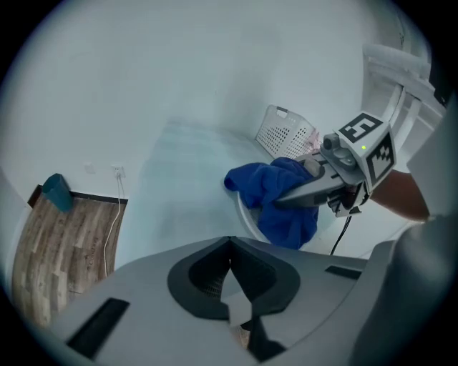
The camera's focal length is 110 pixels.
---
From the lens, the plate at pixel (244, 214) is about 160 mm away.
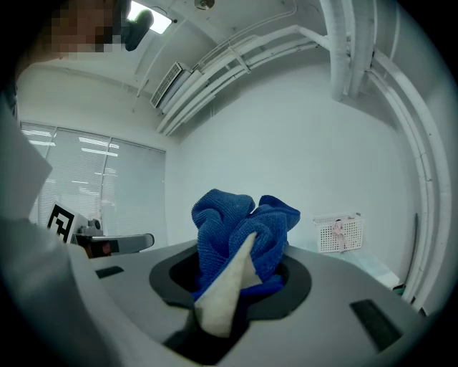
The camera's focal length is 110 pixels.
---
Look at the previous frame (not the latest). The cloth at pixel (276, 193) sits 135 mm from the camera.
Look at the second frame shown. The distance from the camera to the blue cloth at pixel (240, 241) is 76 mm.
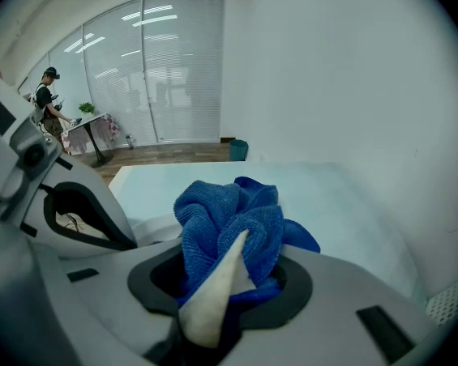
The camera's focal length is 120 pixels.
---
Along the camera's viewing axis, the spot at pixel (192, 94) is 1488 mm out.
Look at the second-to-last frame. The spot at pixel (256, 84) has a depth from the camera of 1158 mm.
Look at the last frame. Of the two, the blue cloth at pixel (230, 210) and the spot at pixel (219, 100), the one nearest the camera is the blue cloth at pixel (230, 210).
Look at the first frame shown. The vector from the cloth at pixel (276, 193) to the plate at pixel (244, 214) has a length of 58 mm.
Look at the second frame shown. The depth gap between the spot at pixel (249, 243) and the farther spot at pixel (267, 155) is 986 mm.
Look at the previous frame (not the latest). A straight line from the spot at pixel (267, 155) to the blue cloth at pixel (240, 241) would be 1097 mm long.
